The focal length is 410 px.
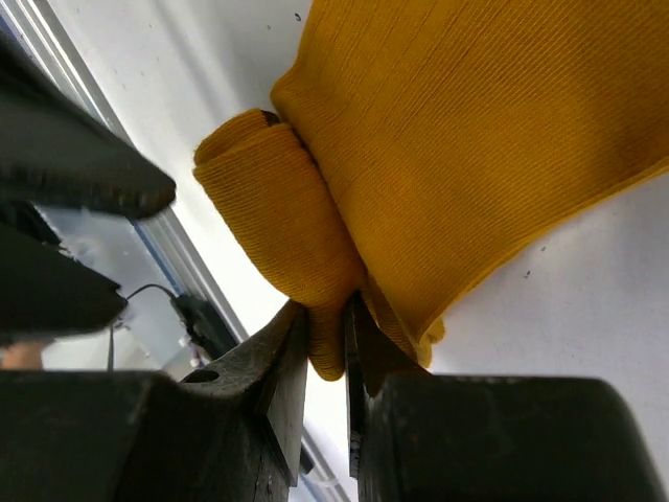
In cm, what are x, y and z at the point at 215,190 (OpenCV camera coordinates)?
(-3.7, -1.7, 11.9)

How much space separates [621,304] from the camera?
3.78 inches

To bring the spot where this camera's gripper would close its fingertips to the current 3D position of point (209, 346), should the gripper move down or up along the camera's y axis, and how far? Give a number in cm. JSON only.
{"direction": "down", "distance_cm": 6.8}

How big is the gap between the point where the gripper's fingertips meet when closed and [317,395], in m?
0.149

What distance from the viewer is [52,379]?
1.34 inches

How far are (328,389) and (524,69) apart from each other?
21.9 centimetres

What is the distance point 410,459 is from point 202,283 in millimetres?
286

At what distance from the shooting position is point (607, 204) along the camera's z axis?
0.281 ft

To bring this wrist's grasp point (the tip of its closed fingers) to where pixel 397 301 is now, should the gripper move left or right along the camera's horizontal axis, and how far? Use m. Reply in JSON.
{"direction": "right", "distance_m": 0.022}

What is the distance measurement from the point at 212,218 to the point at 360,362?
0.165m

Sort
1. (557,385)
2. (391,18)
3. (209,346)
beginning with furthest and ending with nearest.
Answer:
(209,346) > (391,18) > (557,385)

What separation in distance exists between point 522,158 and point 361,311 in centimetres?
6.0

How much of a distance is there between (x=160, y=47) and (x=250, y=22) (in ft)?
0.202

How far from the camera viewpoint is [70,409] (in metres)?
0.032

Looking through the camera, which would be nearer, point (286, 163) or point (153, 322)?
point (286, 163)

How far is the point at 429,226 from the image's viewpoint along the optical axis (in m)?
0.110

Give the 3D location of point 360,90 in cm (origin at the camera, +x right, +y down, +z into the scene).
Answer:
(0.4, -4.0, 10.4)

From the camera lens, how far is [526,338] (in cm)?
12.2

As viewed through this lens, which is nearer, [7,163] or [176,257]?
[7,163]

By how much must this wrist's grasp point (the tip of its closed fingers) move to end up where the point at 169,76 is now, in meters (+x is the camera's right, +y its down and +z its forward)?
(-0.068, -0.091, 0.023)

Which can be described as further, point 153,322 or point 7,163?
point 153,322

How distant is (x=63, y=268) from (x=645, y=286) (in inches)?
5.30

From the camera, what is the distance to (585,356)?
0.111 m

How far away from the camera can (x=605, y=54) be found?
67mm

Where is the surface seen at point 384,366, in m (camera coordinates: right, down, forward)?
(0.008, 0.023, 0.081)

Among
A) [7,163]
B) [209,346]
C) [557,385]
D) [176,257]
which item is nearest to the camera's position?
[557,385]

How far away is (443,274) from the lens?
0.114 meters
